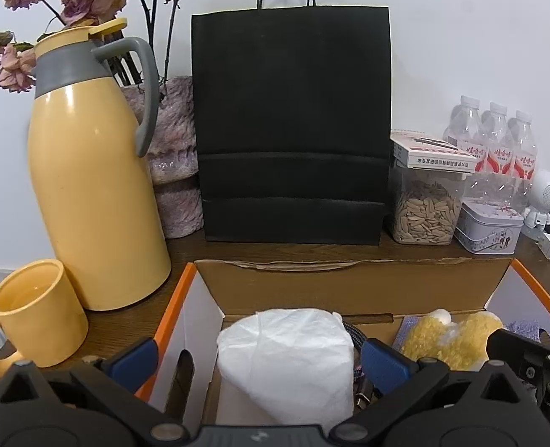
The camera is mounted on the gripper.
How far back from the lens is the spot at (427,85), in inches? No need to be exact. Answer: 17 in or so.
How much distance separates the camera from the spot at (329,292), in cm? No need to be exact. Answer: Estimated at 28 cm.
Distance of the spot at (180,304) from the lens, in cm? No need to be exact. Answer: Approximately 22 cm.
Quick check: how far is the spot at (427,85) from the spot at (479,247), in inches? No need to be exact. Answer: About 11 in.
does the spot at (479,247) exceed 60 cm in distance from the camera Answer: Nope
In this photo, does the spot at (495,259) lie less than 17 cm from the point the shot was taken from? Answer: Nope
